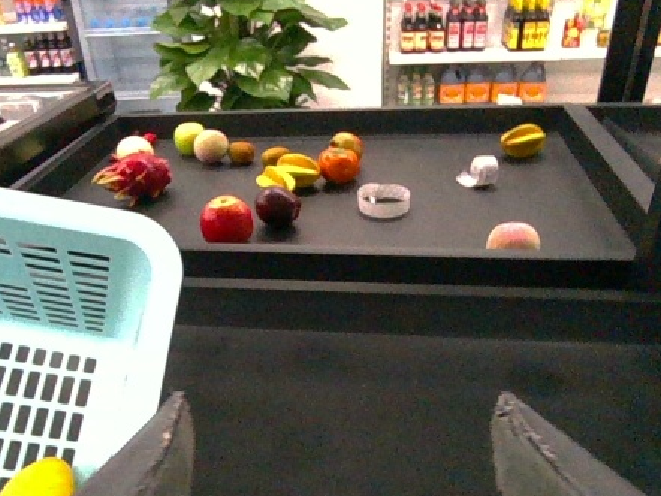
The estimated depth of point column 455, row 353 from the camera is 0.772 m.
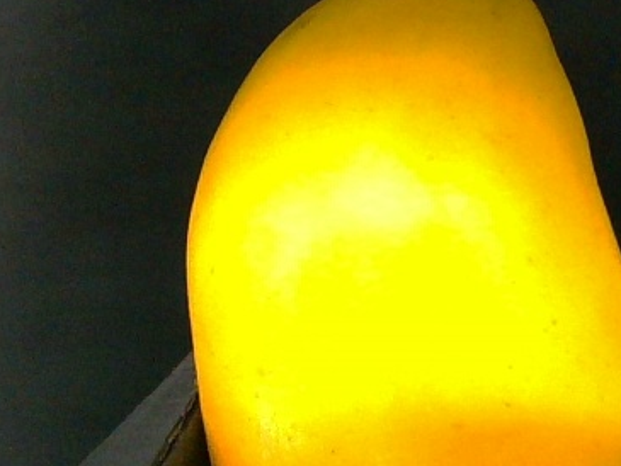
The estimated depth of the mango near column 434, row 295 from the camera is 0.069 m.
